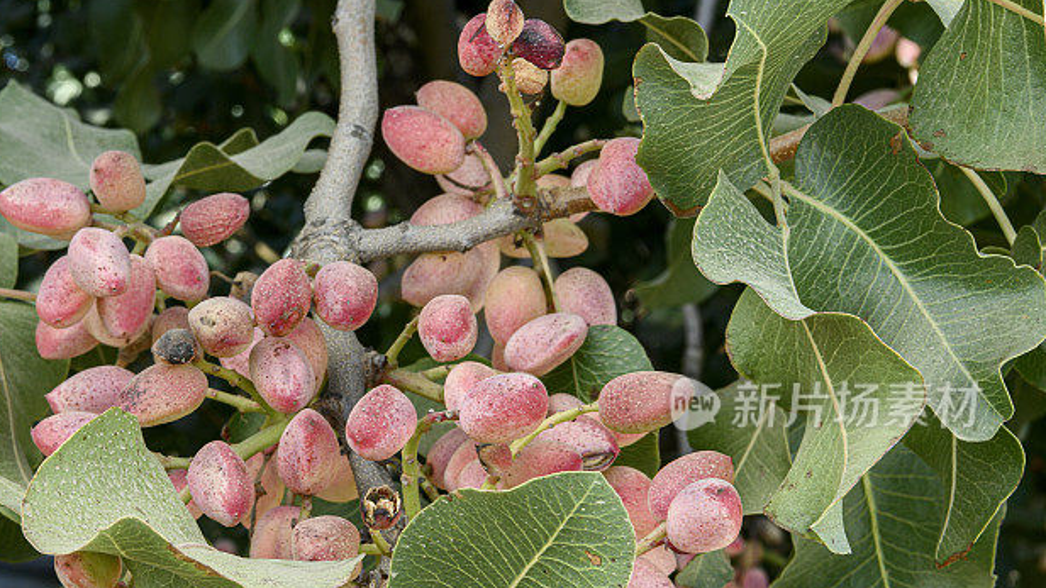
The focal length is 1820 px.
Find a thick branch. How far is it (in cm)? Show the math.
Pixel: (470, 227)
Edge pixels: (358, 251), (592, 200)
Apparent size = sqrt((592 - 358)^2 + (251 - 200)^2) = 239 px
Physical size: about 6.0 cm
Distance = focal length * physical size / apparent size = 1820 * 6.0 / 239 = 45.7 cm
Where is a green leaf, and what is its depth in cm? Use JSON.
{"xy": [160, 534], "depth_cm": 32.8}
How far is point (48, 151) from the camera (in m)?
0.54
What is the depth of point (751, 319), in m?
0.40
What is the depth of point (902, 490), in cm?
47.9
